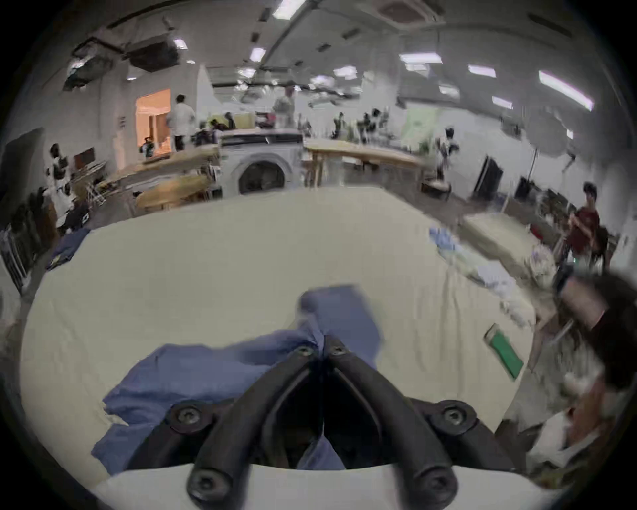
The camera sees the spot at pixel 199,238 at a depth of 21.1 in.
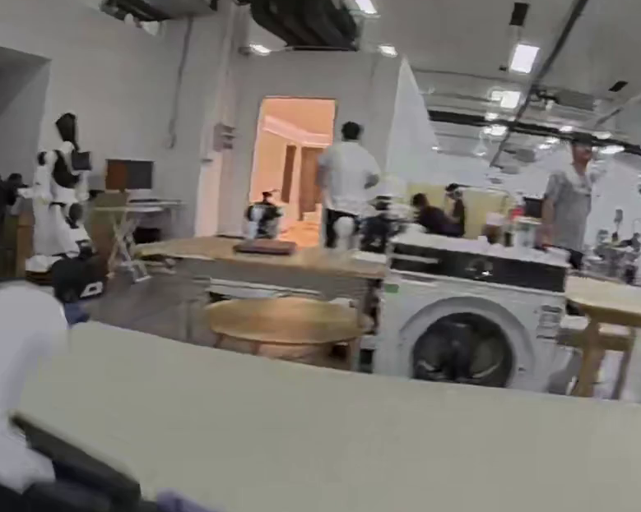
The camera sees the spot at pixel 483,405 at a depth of 35.3 in.
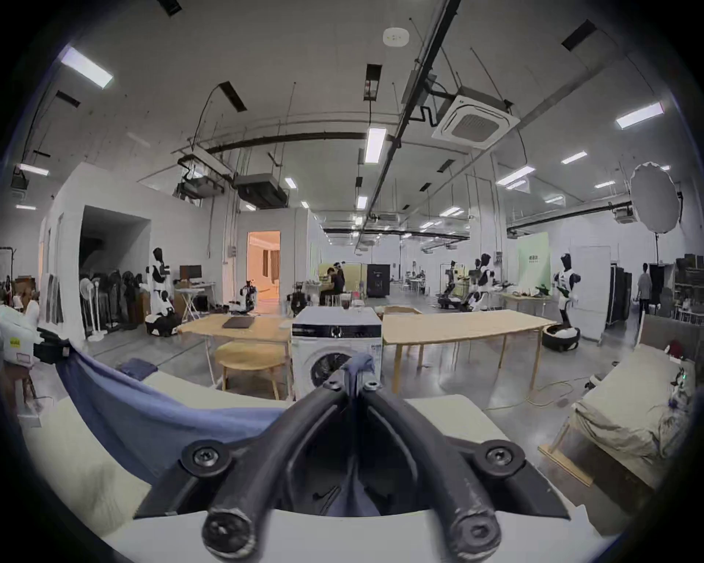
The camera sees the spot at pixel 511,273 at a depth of 203.4 in.
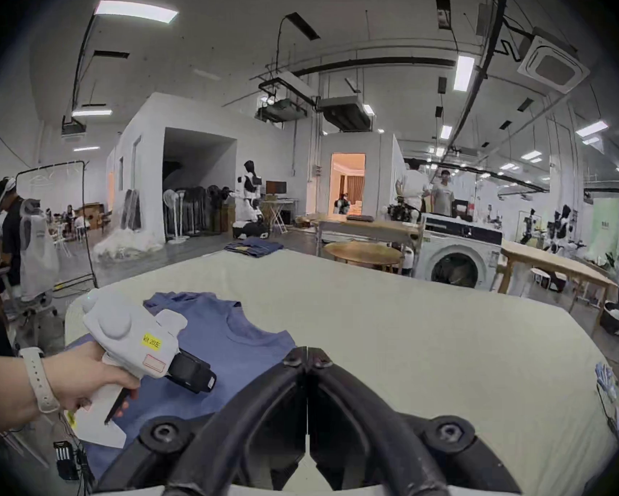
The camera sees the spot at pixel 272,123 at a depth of 228.0 in.
